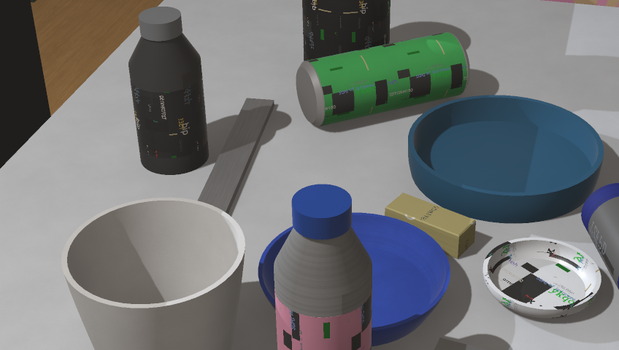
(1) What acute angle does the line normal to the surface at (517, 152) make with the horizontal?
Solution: 90°
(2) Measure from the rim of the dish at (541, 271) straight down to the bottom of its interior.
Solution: 11 mm
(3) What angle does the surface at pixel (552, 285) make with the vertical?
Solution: 90°
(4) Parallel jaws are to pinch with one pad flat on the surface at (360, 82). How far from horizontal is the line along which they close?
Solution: 32°
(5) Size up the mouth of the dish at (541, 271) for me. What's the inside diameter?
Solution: 67 mm
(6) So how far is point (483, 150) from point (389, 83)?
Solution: 92 mm
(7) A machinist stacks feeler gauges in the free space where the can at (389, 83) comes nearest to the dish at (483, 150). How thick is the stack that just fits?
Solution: 25 mm
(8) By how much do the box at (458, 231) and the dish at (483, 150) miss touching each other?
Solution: 20 mm
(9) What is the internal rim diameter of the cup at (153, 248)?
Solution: 94 mm
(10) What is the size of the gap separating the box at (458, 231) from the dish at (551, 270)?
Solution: 21 mm
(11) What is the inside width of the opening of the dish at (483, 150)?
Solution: 133 mm
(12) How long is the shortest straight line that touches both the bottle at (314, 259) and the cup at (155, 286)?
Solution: 21 mm
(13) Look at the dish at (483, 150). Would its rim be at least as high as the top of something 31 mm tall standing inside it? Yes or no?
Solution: no
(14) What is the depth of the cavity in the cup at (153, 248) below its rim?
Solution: 80 mm
